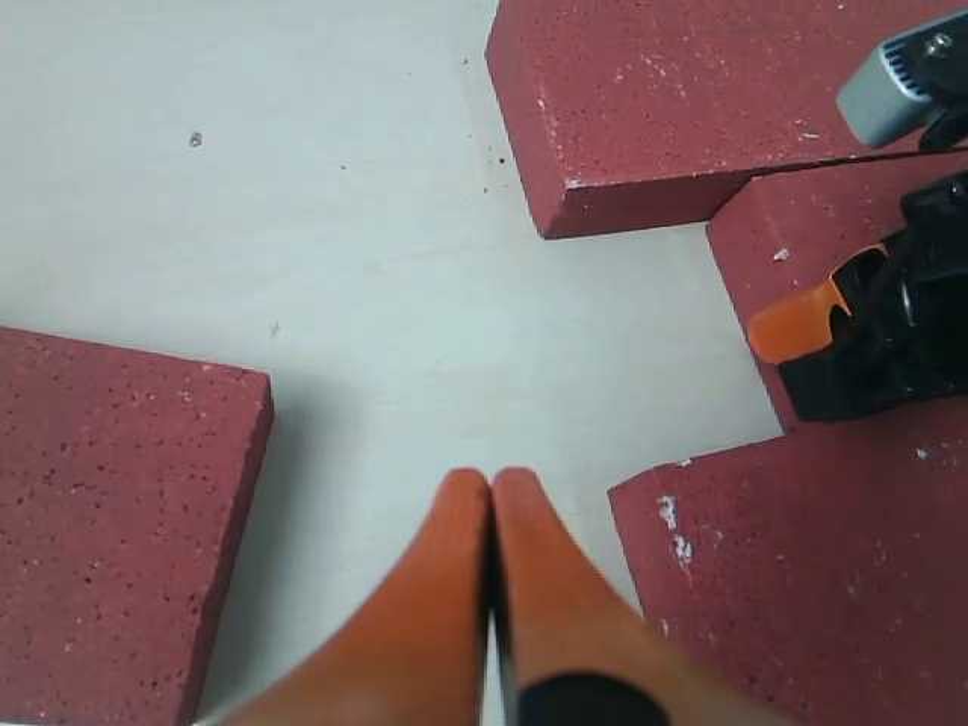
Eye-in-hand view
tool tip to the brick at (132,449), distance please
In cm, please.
roughly 18.1 cm
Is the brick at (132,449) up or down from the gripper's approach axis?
down
